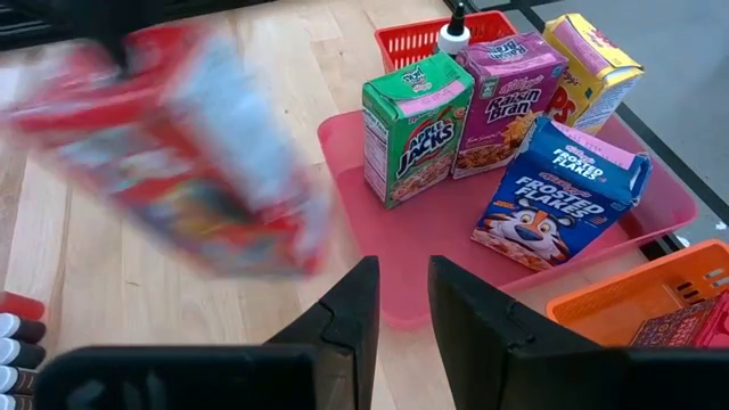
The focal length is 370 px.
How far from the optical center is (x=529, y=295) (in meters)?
0.306

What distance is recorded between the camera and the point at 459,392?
0.081 metres

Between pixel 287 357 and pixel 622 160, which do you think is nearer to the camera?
pixel 287 357

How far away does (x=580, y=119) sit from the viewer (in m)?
0.292

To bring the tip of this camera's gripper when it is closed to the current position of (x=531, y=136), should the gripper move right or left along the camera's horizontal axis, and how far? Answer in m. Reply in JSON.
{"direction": "right", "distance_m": 0.093}

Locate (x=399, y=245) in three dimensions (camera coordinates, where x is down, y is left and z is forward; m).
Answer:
(0.035, -0.029, 0.329)

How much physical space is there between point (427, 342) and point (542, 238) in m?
0.117

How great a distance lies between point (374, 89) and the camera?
0.853 ft

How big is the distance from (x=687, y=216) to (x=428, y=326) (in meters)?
0.210

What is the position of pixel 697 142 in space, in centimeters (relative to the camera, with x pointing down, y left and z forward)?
(-25.0, -130.1, 144.1)

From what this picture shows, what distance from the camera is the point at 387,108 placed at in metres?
0.252

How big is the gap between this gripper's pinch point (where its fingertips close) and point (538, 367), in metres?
0.061

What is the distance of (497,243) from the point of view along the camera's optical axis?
0.309 m

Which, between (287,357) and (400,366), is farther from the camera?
(400,366)

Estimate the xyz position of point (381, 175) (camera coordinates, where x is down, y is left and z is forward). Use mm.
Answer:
(-26, -12, 313)

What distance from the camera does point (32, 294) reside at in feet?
1.005

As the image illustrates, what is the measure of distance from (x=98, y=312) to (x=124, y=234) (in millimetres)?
72

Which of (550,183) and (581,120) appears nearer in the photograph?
(550,183)

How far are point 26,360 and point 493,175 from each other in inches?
16.18

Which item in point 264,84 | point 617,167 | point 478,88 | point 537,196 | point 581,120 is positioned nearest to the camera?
point 617,167

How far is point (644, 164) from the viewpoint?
0.223 meters

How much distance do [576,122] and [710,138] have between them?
5.501 ft

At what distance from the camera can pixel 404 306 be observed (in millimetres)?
300

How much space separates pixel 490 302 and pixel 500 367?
0.050 feet

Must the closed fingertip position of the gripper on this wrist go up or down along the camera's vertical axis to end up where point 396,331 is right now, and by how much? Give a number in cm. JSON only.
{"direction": "down", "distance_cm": 8.0}

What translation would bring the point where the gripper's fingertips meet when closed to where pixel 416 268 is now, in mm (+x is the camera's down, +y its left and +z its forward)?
(34, -32, 209)

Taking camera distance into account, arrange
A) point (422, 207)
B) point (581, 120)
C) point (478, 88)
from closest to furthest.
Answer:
point (478, 88) → point (581, 120) → point (422, 207)
